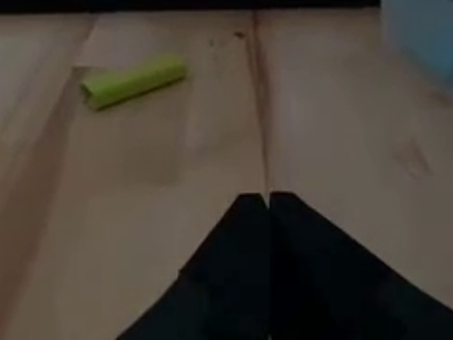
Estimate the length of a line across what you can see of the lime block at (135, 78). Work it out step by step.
Actual span ≈ 7.6 cm
Edge pixels: (84, 96), (184, 63)
Apparent span = √((184 - 84)² + (96 - 63)²) = 105 px
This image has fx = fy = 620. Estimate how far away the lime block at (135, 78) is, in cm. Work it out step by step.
Depth = focal length × actual span / apparent span = 620 × 7.6 / 105 = 44.9 cm
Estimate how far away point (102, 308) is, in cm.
26.3
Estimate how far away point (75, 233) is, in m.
0.31
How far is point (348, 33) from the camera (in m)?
0.51
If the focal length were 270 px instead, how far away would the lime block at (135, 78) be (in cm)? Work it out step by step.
Depth = focal length × actual span / apparent span = 270 × 7.6 / 105 = 19.5 cm
